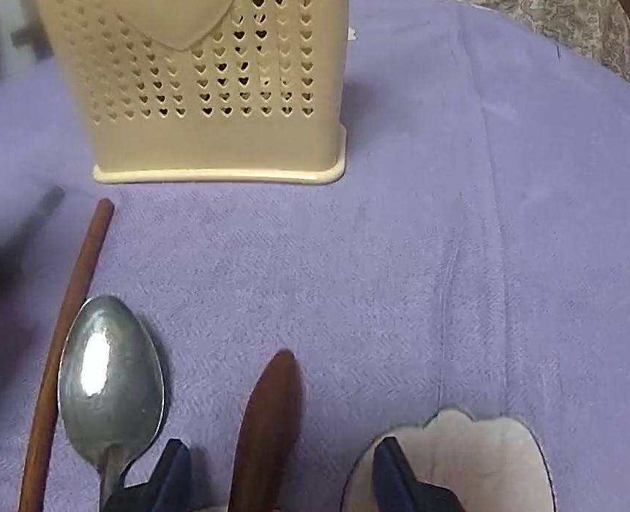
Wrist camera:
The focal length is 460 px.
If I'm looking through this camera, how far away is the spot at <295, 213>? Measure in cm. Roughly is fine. about 20 cm
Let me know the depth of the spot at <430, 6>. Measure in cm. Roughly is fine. about 47 cm
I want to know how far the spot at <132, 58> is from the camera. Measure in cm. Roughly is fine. about 17 cm
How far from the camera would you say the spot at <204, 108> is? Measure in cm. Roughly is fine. about 19 cm
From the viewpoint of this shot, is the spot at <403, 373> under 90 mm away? no
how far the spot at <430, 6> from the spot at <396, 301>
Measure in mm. about 450 mm
